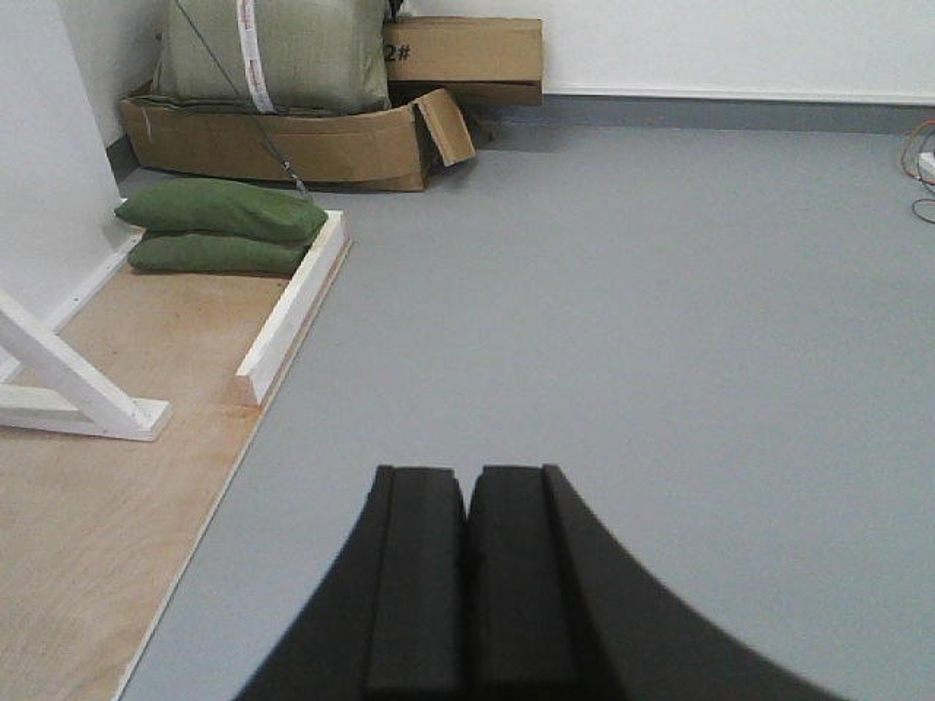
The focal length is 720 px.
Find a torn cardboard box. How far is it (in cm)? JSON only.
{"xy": [387, 149], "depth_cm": 207.2}
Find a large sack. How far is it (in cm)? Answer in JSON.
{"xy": [319, 44], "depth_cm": 193.9}
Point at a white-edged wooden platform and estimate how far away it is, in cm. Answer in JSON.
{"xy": [105, 517], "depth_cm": 121.0}
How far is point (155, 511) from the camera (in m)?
1.22
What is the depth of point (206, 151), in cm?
217.6
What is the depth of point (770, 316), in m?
1.65
